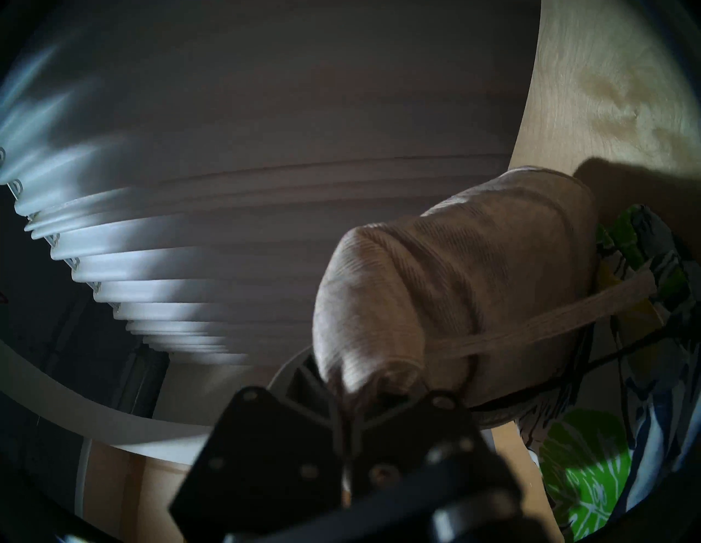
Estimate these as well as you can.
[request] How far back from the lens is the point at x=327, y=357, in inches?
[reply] 3.5in.
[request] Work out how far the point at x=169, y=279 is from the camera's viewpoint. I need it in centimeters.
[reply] 137.2cm.
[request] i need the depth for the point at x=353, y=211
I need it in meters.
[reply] 1.029m.
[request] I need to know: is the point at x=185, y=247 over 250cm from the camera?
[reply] No.
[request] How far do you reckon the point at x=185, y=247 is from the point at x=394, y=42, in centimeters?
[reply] 116.2cm.
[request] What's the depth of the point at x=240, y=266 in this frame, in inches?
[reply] 50.5in.
